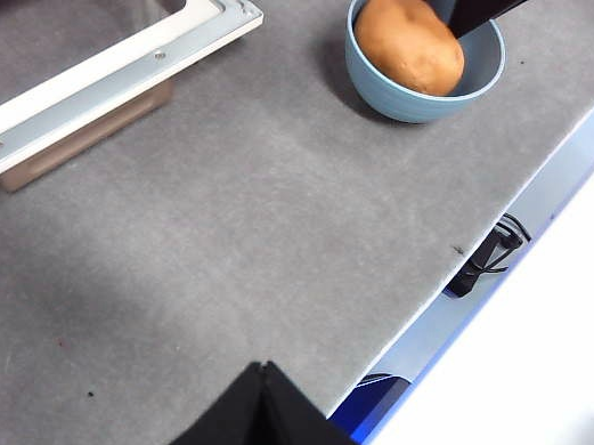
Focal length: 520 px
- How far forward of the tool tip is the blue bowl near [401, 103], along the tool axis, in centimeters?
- Approx. 29.3 centimeters.
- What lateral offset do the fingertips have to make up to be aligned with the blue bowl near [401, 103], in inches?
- Best guess: 4.0 inches to the right.
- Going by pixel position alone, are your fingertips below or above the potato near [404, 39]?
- The fingertips appear below the potato near [404, 39] in the photo.
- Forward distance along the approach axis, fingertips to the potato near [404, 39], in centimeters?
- 30.9 centimeters from the fingertips.
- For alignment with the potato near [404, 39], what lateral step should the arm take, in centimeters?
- For the potato near [404, 39]: 10.2 centimeters to the right.
